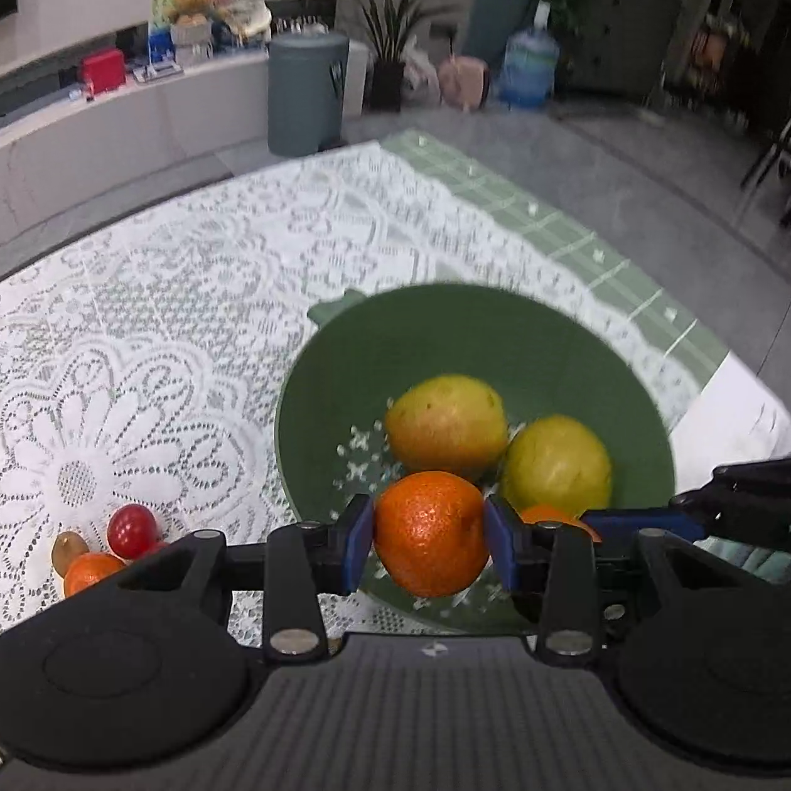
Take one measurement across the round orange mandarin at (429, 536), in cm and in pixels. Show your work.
Physical size ≈ 4.2 cm
Edge pixels: (424, 471), (435, 597)
Apparent size = √((435 − 424)² + (597 − 471)²) = 126 px
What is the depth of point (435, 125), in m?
1.652
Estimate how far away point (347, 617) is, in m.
0.222
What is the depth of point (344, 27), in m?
1.421
